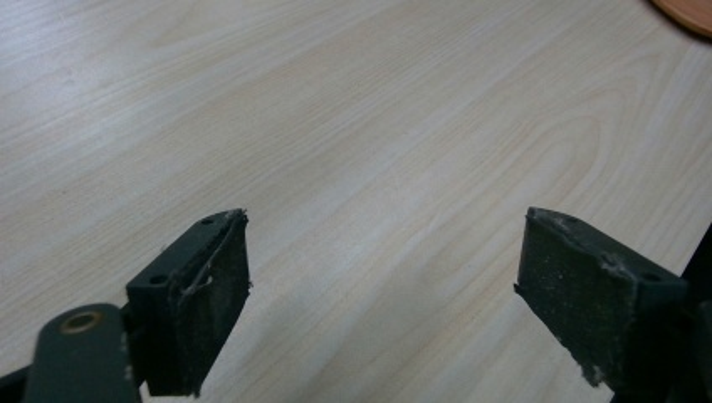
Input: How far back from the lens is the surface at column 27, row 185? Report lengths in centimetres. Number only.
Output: 14
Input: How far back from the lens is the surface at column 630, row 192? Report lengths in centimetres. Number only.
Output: 16
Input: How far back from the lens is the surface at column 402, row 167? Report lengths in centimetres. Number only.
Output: 16
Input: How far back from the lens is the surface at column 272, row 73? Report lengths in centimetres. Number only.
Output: 18
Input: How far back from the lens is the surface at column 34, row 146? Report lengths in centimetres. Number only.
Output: 15
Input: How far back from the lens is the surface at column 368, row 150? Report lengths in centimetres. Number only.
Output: 16
